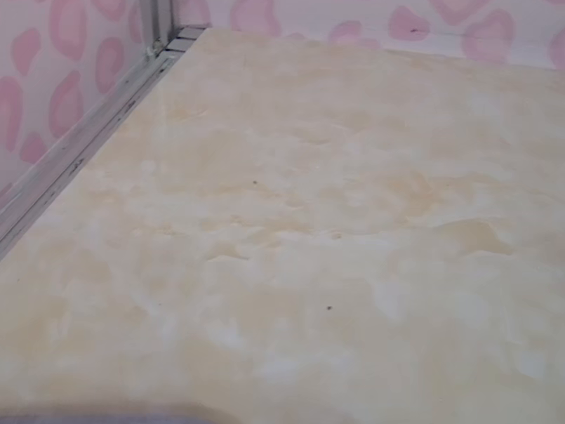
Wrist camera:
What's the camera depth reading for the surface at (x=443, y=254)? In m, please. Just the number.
0.301

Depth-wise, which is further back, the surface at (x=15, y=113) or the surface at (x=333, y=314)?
surface at (x=15, y=113)

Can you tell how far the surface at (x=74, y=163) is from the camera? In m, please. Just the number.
0.371

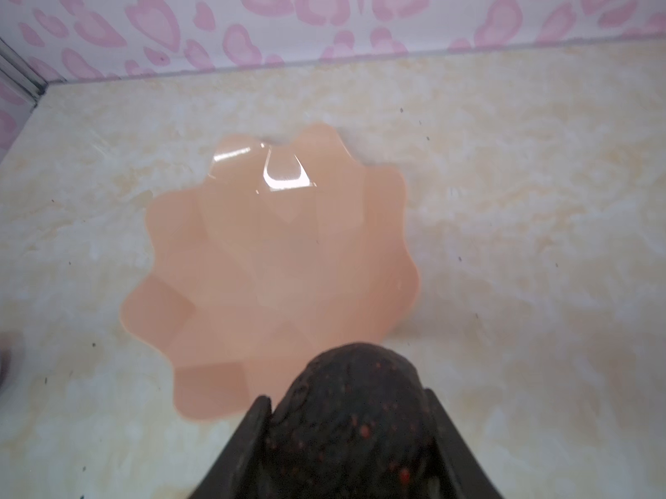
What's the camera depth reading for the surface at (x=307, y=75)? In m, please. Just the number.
0.409

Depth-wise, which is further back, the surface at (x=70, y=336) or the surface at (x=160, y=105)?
surface at (x=160, y=105)

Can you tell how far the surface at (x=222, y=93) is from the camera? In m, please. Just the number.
0.420

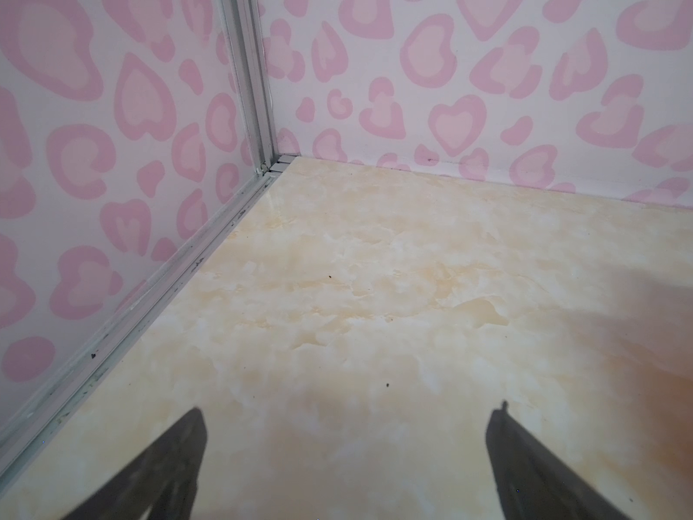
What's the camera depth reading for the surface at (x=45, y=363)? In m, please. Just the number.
0.245

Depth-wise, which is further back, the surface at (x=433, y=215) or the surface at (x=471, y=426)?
surface at (x=433, y=215)

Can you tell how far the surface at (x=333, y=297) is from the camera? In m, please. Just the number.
0.258

